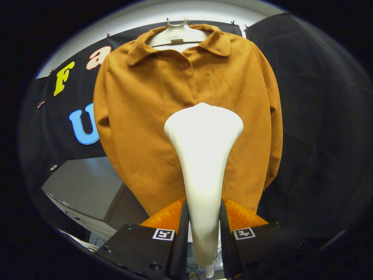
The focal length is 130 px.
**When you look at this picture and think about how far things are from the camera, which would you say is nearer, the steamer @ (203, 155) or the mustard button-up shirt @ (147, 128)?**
The steamer

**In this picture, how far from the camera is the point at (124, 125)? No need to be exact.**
Around 10 inches

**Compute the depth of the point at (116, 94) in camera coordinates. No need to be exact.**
Around 9 inches

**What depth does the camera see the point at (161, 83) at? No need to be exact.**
Around 9 inches

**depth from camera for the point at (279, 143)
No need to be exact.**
Around 11 inches

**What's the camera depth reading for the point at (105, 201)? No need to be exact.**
Around 8 inches

